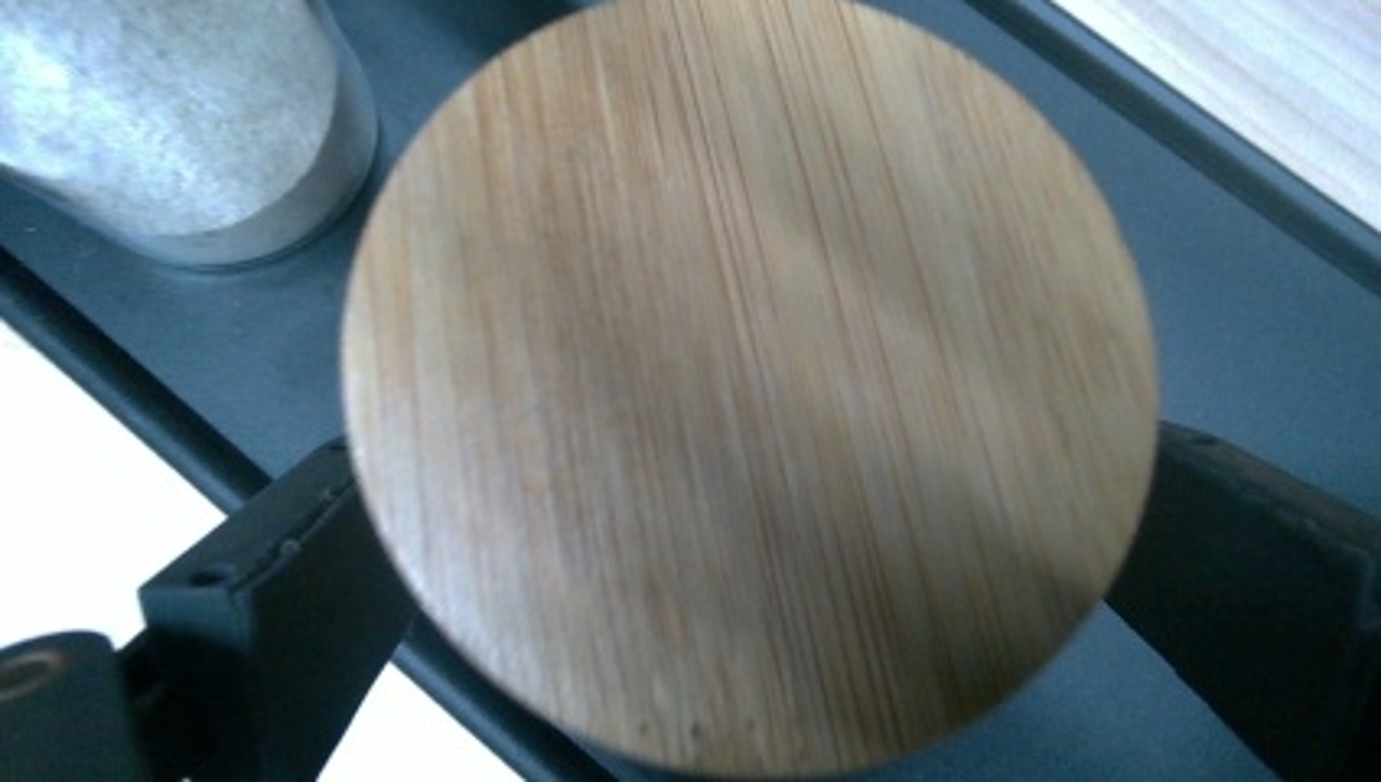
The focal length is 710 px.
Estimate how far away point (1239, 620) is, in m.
0.070
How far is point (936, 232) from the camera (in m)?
0.062
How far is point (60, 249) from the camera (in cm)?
14.0
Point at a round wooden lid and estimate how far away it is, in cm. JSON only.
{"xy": [750, 373], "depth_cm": 5.8}
